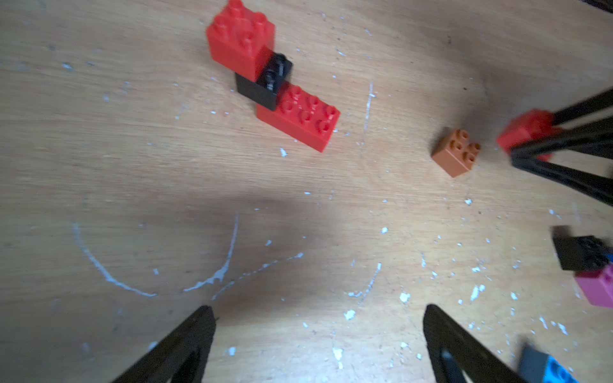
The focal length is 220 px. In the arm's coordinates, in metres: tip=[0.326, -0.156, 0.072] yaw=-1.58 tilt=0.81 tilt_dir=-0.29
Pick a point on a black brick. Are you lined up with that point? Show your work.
Black brick: at (265, 83)
Going straight down, the gripper lands at: (289, 296)
Gap right in the picture ≈ -0.026 m
Gap up in the picture ≈ 0.134 m
Picture right, in the arm's axes = (cos(yaw), sin(yaw)) = (cos(-1.58), sin(-1.58)) = (-0.009, -1.000)
Picture up, in the arm's axes = (-sin(yaw), cos(yaw)) = (1.000, -0.009)
Move = gap right × picture right + gap up × picture up = -0.026 × (-0.009, -1.000) + 0.134 × (1.000, -0.009) = (0.134, 0.025) m
New position = tip + move = (0.326, -0.156) + (0.134, 0.025) = (0.460, -0.131) m
Distance to move = √(0.134² + 0.025²) = 0.136 m
Lined up (within 0.02 m)? 0.136 ≥ 0.02, so no
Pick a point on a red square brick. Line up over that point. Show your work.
Red square brick: at (240, 40)
Going straight down, the gripper lands at: (289, 296)
Gap right in the picture ≈ -0.043 m
Gap up in the picture ≈ 0.141 m
Picture right, in the arm's axes = (cos(yaw), sin(yaw)) = (cos(-1.58), sin(-1.58)) = (-0.009, -1.000)
Picture up, in the arm's axes = (-sin(yaw), cos(yaw)) = (1.000, -0.009)
Move = gap right × picture right + gap up × picture up = -0.043 × (-0.009, -1.000) + 0.141 × (1.000, -0.009) = (0.141, 0.042) m
New position = tip + move = (0.326, -0.156) + (0.141, 0.042) = (0.467, -0.114) m
Distance to move = √(0.141² + 0.042²) = 0.147 m
Already lined up (within 0.02 m)? 0.147 ≥ 0.02, so no
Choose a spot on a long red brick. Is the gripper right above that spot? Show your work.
Long red brick: at (300, 116)
Going straight down, the gripper lands at: (289, 296)
Gap right in the picture ≈ 0.002 m
Gap up in the picture ≈ 0.124 m
Picture right, in the arm's axes = (cos(yaw), sin(yaw)) = (cos(-1.58), sin(-1.58)) = (-0.009, -1.000)
Picture up, in the arm's axes = (-sin(yaw), cos(yaw)) = (1.000, -0.009)
Move = gap right × picture right + gap up × picture up = 0.002 × (-0.009, -1.000) + 0.124 × (1.000, -0.009) = (0.124, -0.003) m
New position = tip + move = (0.326, -0.156) + (0.124, -0.003) = (0.450, -0.159) m
Distance to move = √(0.124² + (-0.003)²) = 0.124 m
Lined up (within 0.02 m)? 0.124 ≥ 0.02, so no
